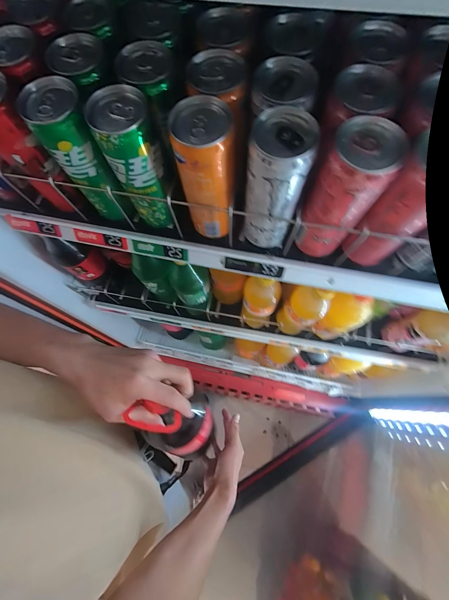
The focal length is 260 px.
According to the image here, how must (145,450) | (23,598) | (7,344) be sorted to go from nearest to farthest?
(23,598)
(7,344)
(145,450)

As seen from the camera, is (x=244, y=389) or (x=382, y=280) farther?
(x=244, y=389)

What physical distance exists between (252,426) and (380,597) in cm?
67.9

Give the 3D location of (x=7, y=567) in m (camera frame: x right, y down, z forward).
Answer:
(-0.157, 0.194, 0.185)

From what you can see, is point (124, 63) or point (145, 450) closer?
point (124, 63)

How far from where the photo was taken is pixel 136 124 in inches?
8.25

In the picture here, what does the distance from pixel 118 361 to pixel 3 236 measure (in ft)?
1.101

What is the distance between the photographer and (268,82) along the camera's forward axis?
9.00 inches

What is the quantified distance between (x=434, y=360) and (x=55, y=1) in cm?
84.3

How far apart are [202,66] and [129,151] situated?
0.105 metres

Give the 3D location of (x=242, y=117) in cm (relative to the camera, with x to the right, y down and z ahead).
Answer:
(1.8, -17.7, 24.9)

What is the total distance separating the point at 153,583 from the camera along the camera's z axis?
306 millimetres

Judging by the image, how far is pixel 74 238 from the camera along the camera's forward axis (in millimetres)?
362

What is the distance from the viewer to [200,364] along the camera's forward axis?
3.282 feet

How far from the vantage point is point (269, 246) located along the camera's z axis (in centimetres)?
33.4

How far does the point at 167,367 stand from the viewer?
311 millimetres

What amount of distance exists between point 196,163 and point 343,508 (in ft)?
4.811

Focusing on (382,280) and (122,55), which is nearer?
(122,55)

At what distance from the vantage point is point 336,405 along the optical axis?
925 millimetres

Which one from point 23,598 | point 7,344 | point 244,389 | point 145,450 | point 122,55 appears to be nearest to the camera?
point 23,598

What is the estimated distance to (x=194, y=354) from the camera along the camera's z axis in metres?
0.930

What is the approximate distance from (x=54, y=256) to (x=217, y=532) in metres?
0.523

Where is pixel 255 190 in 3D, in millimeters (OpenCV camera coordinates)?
(30, -105, 247)
